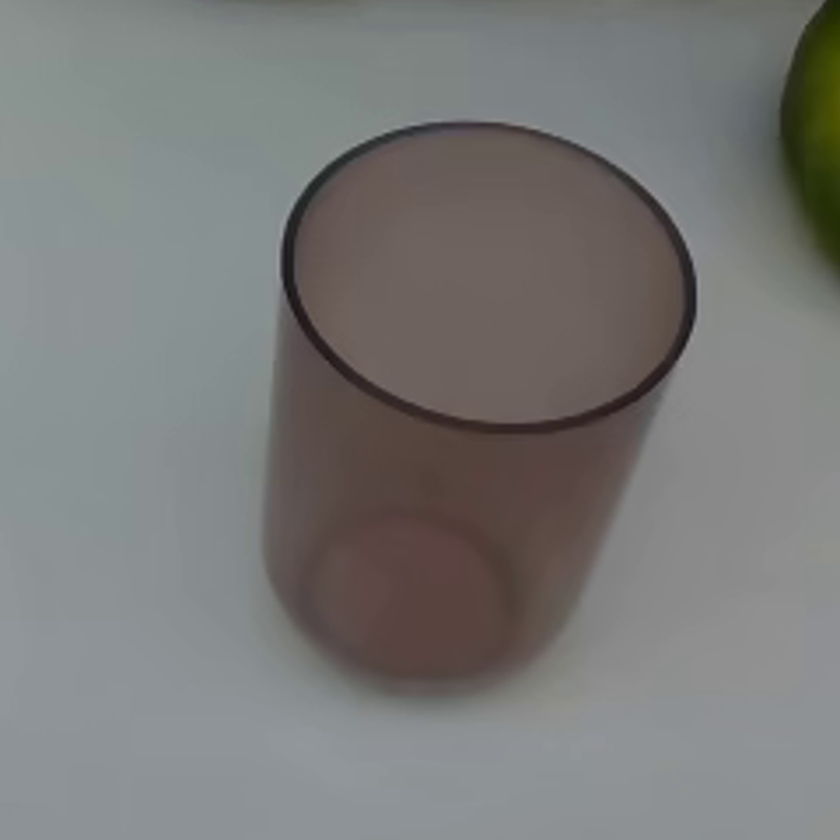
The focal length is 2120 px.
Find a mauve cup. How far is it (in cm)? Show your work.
Location: (488, 292)
Edge pixels: (461, 682), (500, 127)
Apparent size = √((500 - 461)² + (682 - 127)²) = 556 px
True size ≈ 10.4 cm
Depth = focal length × true size / apparent size = 2120 × 10.4 / 556 = 39.7 cm
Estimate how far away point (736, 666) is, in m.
0.413
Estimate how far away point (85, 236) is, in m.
0.480
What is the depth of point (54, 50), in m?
0.518
